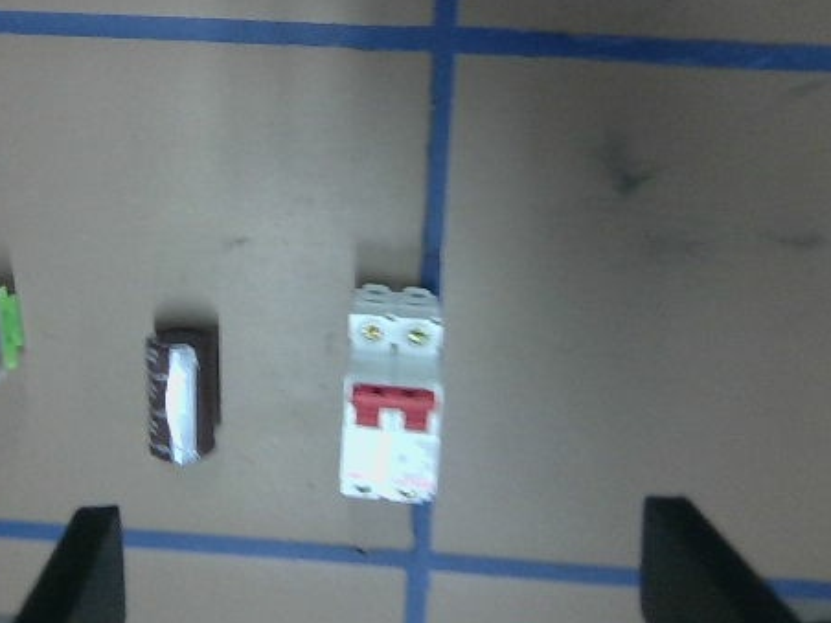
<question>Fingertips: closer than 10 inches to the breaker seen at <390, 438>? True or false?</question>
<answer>true</answer>
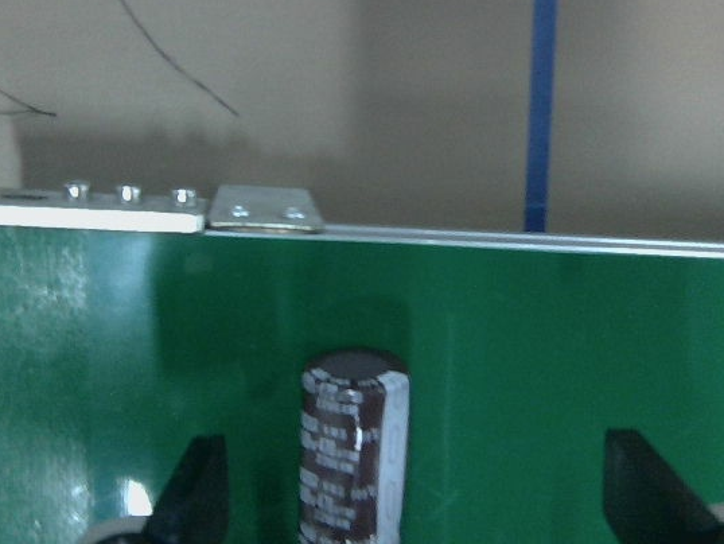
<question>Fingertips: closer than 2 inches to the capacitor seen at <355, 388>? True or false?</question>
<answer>true</answer>
